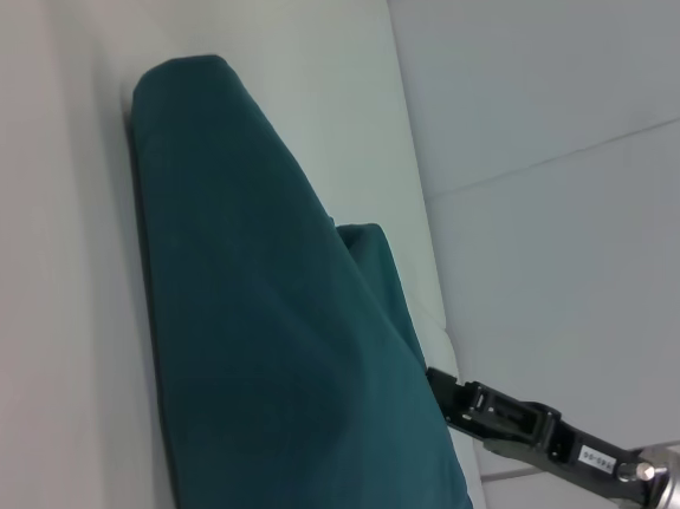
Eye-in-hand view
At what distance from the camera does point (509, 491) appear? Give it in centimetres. The depth is 80.3 centimetres.
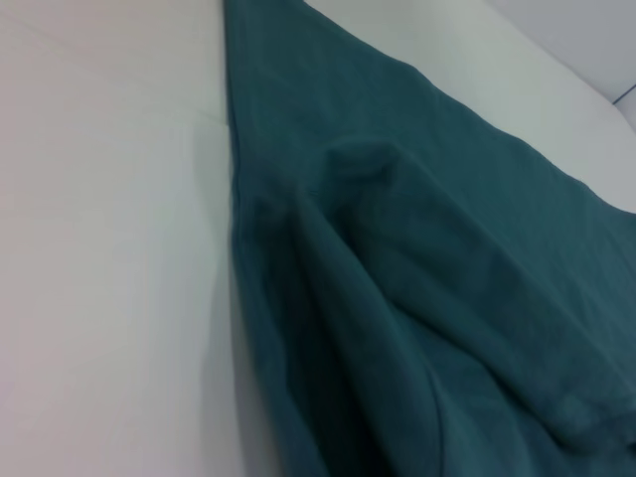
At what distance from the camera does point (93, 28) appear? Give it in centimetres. The depth is 28.5 centimetres.
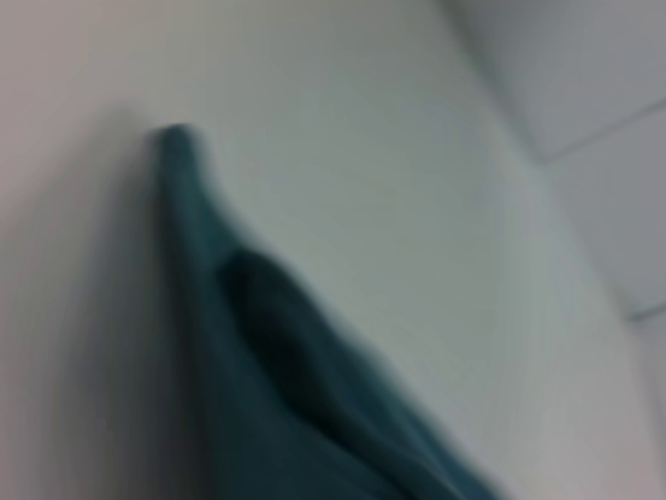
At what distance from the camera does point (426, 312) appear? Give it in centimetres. The depth is 52.6 centimetres.
